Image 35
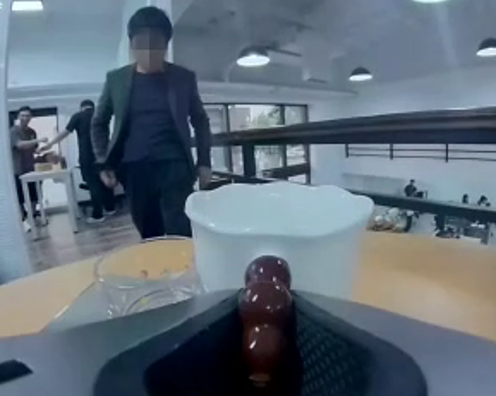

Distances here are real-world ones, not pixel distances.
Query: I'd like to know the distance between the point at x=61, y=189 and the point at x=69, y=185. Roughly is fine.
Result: 1101 millimeters
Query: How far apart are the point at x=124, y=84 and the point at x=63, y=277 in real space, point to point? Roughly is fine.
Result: 892 millimeters
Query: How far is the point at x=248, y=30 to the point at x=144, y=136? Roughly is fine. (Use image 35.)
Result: 4426 millimeters
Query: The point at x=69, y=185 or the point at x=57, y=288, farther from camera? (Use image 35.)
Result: the point at x=69, y=185
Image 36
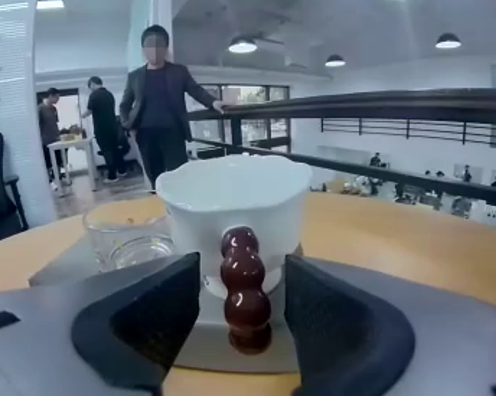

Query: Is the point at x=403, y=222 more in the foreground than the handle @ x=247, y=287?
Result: no
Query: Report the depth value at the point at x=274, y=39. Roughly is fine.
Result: 3609 millimeters
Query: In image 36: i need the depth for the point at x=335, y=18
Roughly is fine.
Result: 3540 millimeters
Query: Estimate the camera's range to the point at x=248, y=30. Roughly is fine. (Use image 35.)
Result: 4340 millimeters
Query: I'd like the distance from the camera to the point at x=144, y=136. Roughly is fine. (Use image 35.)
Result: 1050 millimeters
